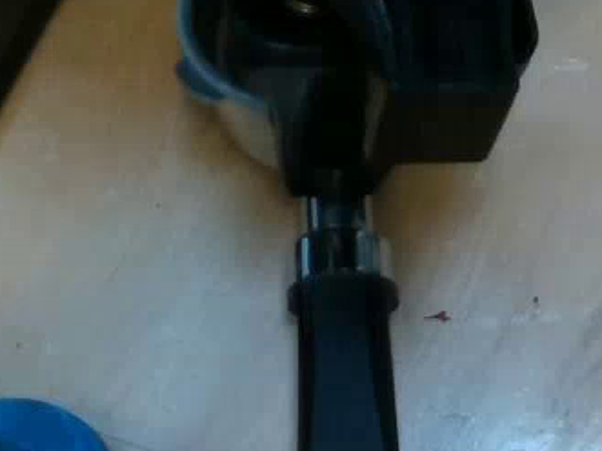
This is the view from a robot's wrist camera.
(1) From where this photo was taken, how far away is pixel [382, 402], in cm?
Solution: 24.0 centimeters
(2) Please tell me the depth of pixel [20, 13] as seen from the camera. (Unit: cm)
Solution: 27.9 centimeters
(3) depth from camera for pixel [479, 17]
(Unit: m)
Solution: 0.185 meters
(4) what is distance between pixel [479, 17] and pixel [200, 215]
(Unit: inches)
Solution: 4.6 inches
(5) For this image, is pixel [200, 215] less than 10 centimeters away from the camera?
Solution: No
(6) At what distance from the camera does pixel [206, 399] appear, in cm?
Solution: 26.5 centimeters
